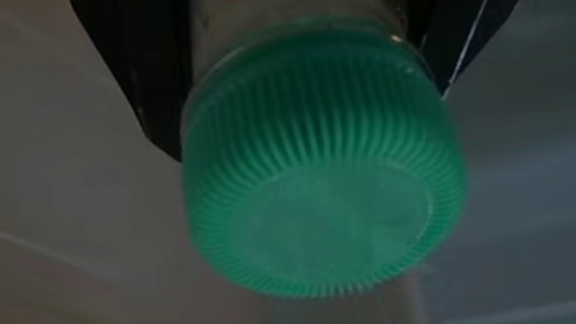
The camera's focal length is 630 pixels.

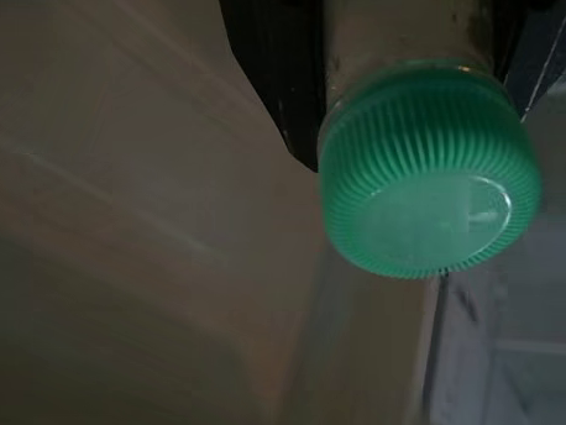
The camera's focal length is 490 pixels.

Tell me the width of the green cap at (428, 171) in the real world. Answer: 0.029 m
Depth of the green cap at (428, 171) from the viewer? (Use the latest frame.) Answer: 0.061 m
